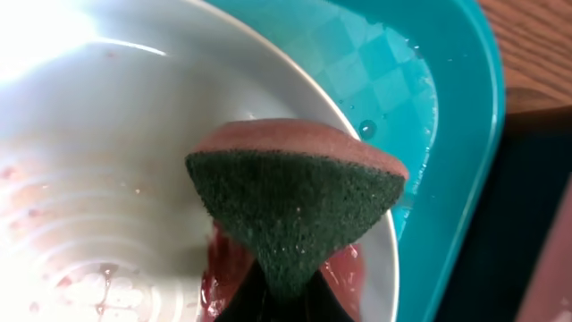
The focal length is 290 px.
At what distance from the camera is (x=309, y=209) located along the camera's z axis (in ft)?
0.215

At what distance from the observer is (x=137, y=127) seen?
8.5cm

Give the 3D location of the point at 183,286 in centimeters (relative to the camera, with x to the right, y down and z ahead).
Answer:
(-3.4, 4.3, 9.7)

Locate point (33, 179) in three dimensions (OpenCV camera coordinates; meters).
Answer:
(-0.070, 0.005, 0.080)

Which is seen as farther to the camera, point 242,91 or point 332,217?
point 242,91

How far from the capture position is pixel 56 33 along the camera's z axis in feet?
0.246

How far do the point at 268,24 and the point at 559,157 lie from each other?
0.307 feet

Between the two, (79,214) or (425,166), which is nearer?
(79,214)

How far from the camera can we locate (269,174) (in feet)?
0.210

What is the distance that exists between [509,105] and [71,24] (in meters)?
0.156

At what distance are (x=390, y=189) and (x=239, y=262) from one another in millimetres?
55

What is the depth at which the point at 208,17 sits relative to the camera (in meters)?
0.082

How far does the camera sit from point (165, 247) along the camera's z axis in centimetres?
9.3

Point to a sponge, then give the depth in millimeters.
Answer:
[295, 197], 65 millimeters

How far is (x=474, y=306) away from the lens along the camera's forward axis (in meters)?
0.095

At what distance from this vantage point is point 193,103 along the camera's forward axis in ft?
0.286

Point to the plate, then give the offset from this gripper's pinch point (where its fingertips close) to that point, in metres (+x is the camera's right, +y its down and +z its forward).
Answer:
(106,134), offset (-0.051, -0.042, -0.012)

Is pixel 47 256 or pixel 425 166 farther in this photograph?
pixel 425 166
